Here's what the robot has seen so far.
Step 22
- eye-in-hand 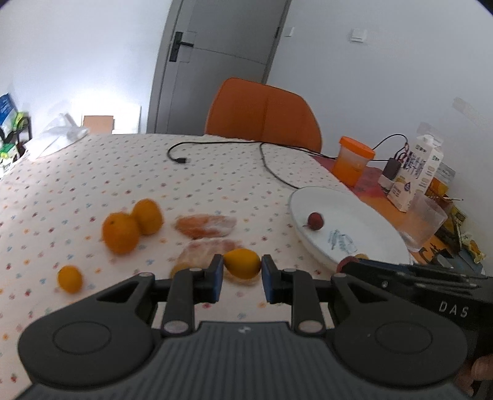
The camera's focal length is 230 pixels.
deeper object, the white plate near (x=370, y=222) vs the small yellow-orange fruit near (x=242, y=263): The white plate.
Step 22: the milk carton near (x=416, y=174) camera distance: 46.9 centimetres.
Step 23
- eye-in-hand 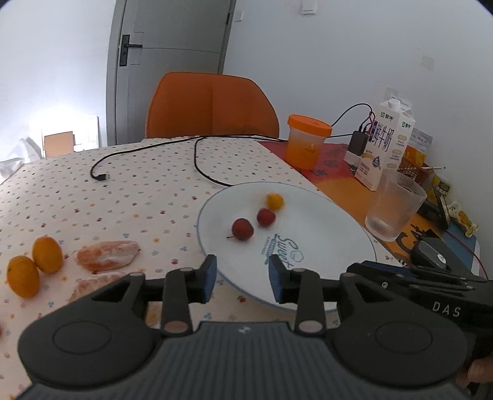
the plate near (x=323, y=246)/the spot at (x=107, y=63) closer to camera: The plate near (x=323, y=246).
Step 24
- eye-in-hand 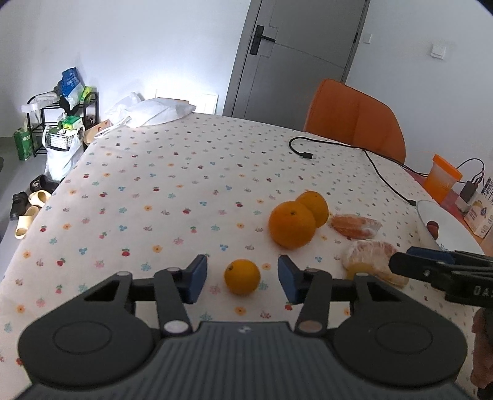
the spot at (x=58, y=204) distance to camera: 17.0 centimetres.
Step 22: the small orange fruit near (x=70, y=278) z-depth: 14.5 centimetres.
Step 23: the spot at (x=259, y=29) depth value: 113.2 centimetres.
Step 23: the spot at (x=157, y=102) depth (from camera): 60.0 centimetres.
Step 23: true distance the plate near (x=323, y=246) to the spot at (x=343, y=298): 20.8 centimetres.
